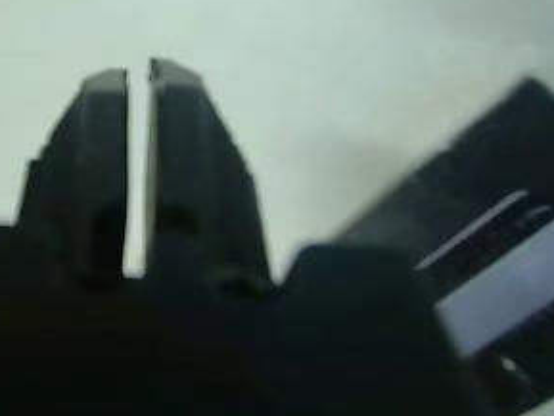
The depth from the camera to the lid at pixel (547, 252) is 16 cm.
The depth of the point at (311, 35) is 17 cm.
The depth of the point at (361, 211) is 17 cm.
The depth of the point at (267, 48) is 17 cm.
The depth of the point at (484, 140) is 16 cm.
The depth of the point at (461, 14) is 16 cm.
